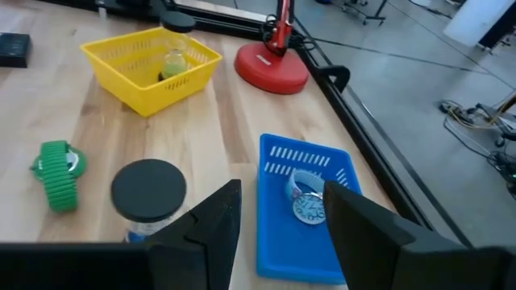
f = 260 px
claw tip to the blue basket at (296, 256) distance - 18.6 cm.
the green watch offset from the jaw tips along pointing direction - 10.8 cm.
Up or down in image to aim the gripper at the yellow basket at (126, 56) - Up.
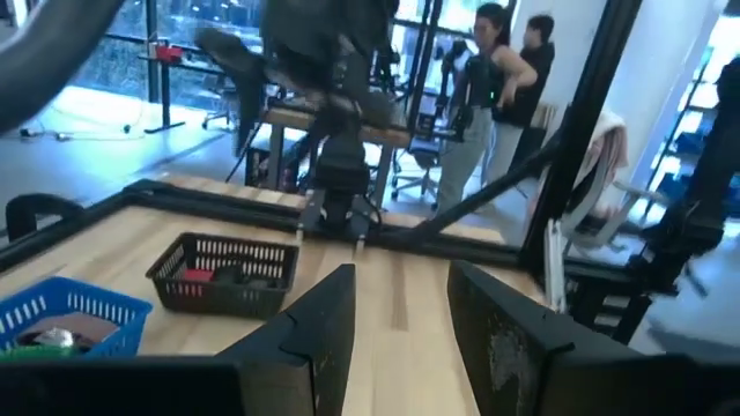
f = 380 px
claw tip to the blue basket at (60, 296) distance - 40.2 cm.
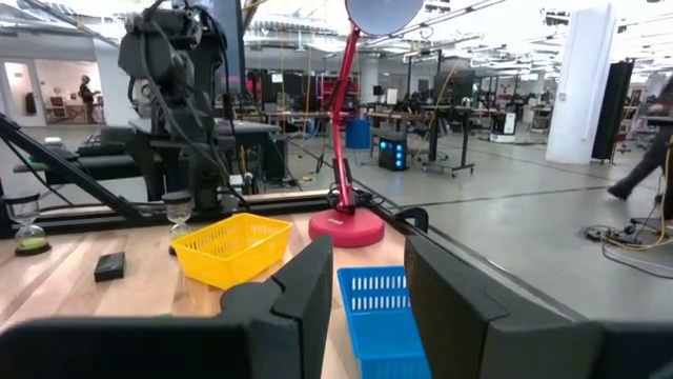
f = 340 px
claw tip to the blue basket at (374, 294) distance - 33.0 cm.
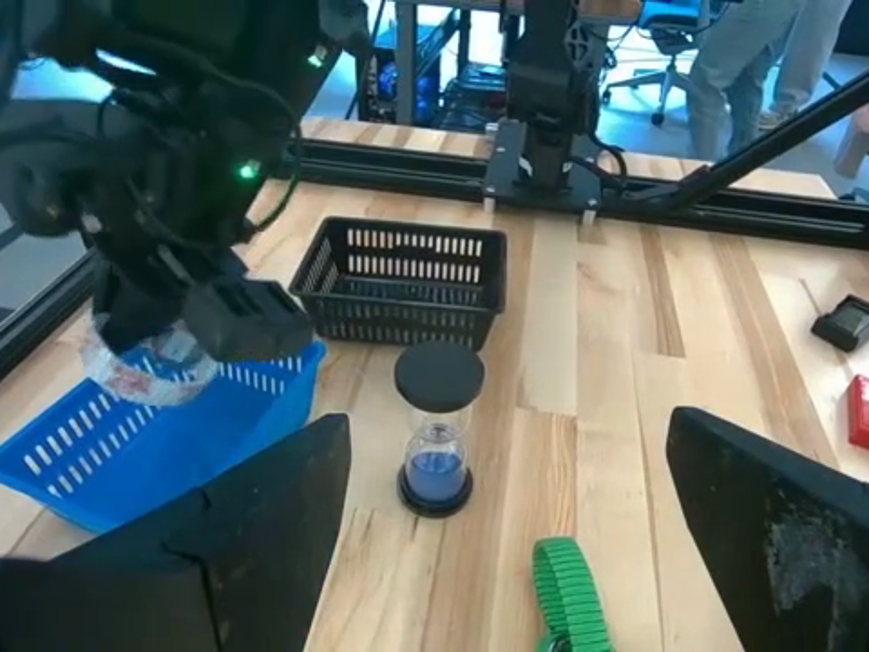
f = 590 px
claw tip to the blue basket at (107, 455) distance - 33.9 cm.
